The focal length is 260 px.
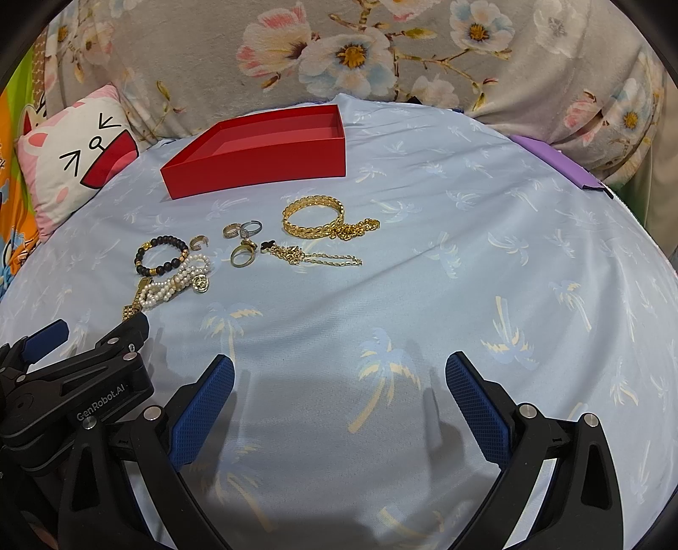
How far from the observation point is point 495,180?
300mm

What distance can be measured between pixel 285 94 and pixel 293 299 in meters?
0.586

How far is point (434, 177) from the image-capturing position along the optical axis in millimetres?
292

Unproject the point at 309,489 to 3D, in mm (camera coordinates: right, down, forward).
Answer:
(-14, 93, 92)

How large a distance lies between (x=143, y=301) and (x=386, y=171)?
0.300 metres

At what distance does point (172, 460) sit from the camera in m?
0.051

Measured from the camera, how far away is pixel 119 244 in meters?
0.231

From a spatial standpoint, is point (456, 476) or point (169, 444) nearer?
point (169, 444)

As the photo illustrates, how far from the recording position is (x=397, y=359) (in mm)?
137

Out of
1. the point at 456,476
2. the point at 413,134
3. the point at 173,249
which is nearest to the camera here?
the point at 456,476

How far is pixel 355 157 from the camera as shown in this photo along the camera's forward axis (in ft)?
1.102

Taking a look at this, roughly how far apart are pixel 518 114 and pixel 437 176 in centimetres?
46.9

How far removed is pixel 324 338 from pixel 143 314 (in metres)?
0.117

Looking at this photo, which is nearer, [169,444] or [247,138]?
[169,444]

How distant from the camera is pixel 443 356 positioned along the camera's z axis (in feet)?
0.445

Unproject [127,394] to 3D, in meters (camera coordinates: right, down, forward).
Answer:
(-0.097, 0.050, 0.082)

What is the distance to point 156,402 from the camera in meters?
0.116
